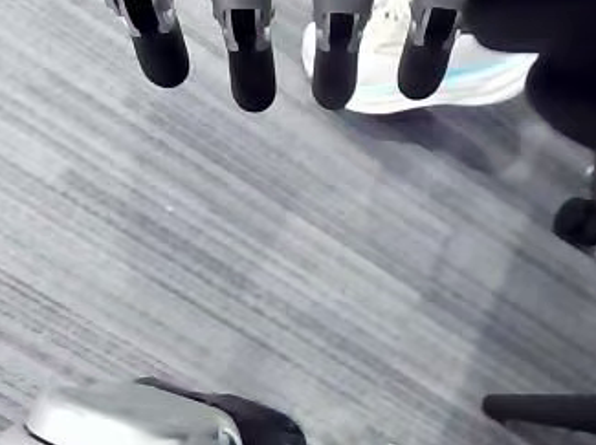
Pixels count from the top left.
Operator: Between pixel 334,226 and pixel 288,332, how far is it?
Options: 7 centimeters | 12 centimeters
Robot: 12 centimeters
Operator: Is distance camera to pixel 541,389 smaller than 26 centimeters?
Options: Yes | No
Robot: No
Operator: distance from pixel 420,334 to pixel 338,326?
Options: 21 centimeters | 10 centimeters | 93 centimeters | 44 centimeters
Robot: 10 centimeters
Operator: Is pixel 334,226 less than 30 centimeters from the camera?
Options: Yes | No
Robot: No
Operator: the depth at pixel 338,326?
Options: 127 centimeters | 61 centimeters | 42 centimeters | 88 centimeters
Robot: 61 centimeters
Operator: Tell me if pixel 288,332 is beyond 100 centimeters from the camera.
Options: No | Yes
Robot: No
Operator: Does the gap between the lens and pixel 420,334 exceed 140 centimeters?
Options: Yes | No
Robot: No
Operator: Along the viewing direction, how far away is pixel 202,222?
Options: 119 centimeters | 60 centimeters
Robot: 60 centimeters
